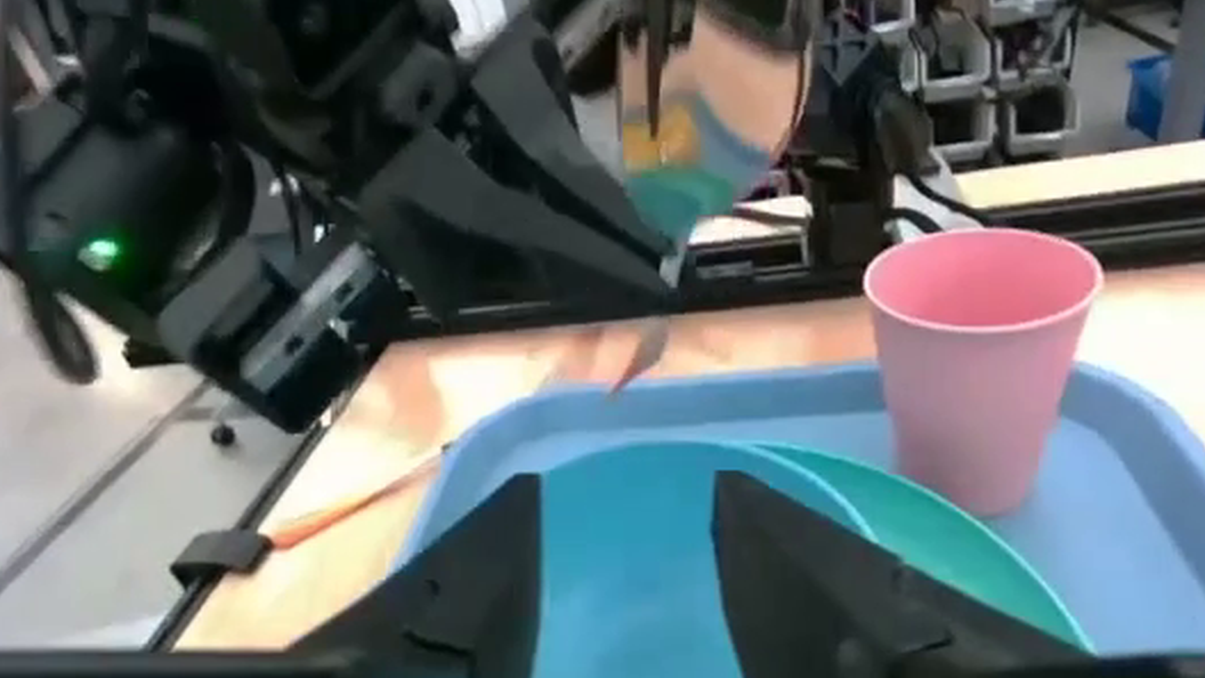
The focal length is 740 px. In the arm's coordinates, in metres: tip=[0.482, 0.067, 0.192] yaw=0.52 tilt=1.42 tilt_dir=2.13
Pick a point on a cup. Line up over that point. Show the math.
Cup: pixel (973, 350)
Spot straight below the gripper: below the image
Offset right in the image ≈ 0.126 m
Offset up in the image ≈ 0.153 m
Image right, in the arm's axes = (cos(yaw), sin(yaw)) = (cos(0.52), sin(0.52)) = (0.868, 0.497)
Image up, in the arm's axes = (-sin(yaw), cos(yaw)) = (-0.497, 0.868)
Move = offset right × image right + offset up × image up = 0.126 × (0.868, 0.497) + 0.153 × (-0.497, 0.868) = (0.033, 0.195) m
Goal = tip + move = (0.482, 0.067) + (0.033, 0.195) = (0.515, 0.262) m
Length of the move = √(0.033² + 0.195²) = 0.198 m
Already lined up (within 0.02 m)? 0.198 ≥ 0.02, so no
